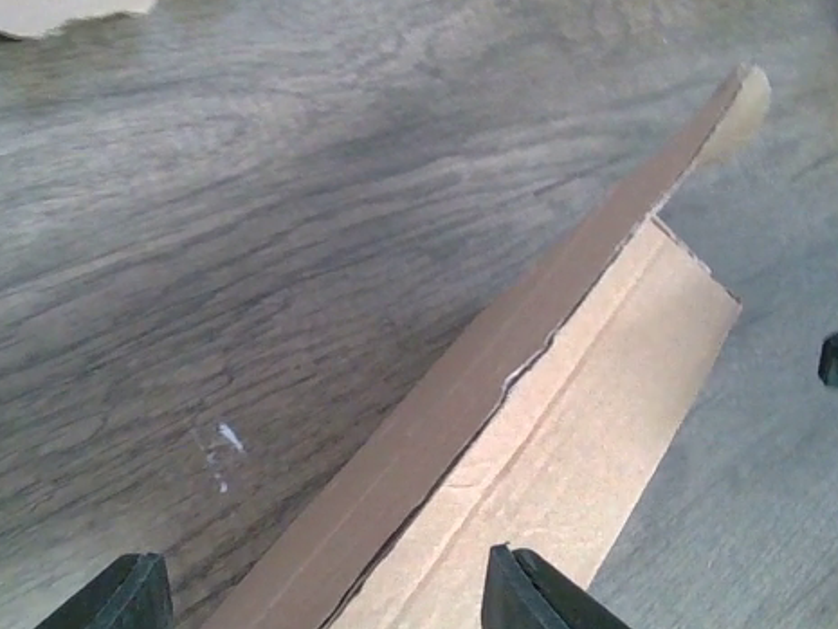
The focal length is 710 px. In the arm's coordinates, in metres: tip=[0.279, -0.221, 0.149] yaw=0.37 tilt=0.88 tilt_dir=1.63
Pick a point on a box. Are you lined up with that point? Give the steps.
Box: pixel (530, 438)
Going straight down, the gripper lands at: (173, 615)
Gap right in the picture ≈ 0.072 m
Gap up in the picture ≈ 0.039 m
Picture right, in the arm's axes = (cos(yaw), sin(yaw)) = (cos(0.37), sin(0.37)) = (0.932, 0.362)
Picture up, in the arm's axes = (-sin(yaw), cos(yaw)) = (-0.362, 0.932)
Move = gap right × picture right + gap up × picture up = 0.072 × (0.932, 0.362) + 0.039 × (-0.362, 0.932) = (0.053, 0.062) m
Goal = tip + move = (0.279, -0.221) + (0.053, 0.062) = (0.332, -0.159) m
Distance to move = √(0.053² + 0.062²) = 0.082 m
Lined up (within 0.02 m)? 0.082 ≥ 0.02, so no
